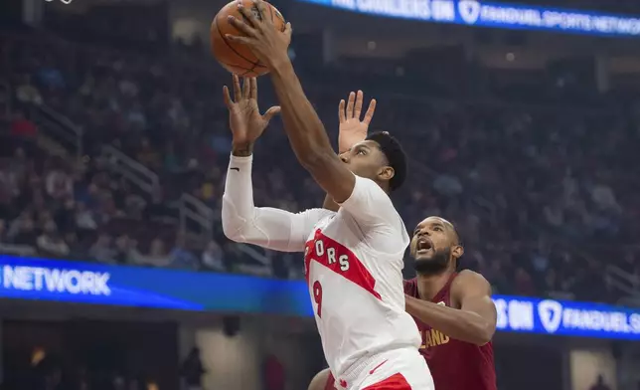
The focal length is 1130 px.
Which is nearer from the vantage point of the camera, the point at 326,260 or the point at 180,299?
the point at 326,260

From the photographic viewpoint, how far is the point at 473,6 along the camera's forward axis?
76.2ft

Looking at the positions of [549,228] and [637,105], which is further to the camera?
[637,105]

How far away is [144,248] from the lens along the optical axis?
14102 mm

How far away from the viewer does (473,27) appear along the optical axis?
82.3ft

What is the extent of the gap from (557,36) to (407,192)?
8.25 m

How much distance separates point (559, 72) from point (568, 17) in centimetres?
182

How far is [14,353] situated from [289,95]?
1255 centimetres

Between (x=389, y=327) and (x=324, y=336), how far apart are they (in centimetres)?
26

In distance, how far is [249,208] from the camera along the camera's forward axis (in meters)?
4.47

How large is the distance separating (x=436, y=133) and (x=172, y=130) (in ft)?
20.9

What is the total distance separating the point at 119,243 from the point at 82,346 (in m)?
2.80

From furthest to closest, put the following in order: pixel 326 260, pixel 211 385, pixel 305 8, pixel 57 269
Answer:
1. pixel 305 8
2. pixel 211 385
3. pixel 57 269
4. pixel 326 260

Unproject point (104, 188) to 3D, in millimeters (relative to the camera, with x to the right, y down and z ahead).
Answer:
(-2782, -84, 14656)

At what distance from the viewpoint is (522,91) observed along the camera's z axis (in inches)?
988

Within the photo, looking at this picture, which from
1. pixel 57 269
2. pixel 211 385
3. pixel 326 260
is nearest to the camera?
pixel 326 260

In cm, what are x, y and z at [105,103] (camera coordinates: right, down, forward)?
(-317, -135, 1678)

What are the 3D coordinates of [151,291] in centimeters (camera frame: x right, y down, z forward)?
(-206, 117, 1386)

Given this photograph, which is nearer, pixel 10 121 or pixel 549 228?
pixel 10 121

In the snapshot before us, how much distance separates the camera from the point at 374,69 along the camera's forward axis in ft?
79.8

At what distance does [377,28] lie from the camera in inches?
944

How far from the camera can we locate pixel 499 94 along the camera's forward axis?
24828 millimetres

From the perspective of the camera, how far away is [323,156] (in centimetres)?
387
